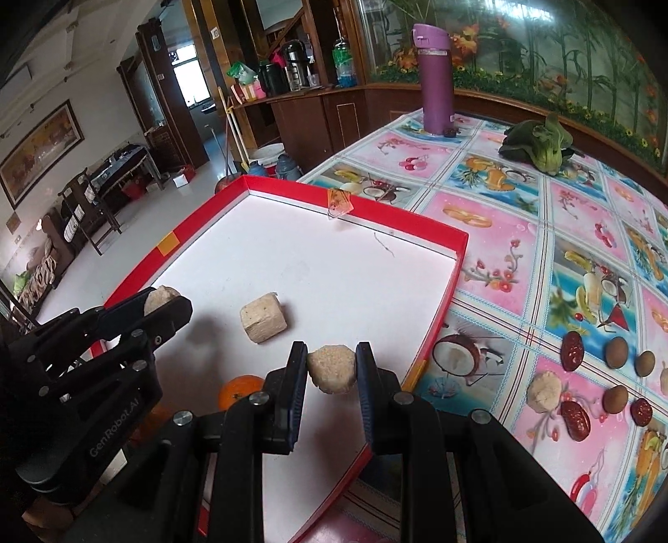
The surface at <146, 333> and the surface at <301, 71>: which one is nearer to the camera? surface at <146, 333>
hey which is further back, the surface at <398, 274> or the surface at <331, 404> surface at <398, 274>
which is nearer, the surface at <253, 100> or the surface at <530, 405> surface at <530, 405>
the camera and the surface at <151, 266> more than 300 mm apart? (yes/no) no
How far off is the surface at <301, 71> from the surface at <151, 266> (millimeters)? 1703
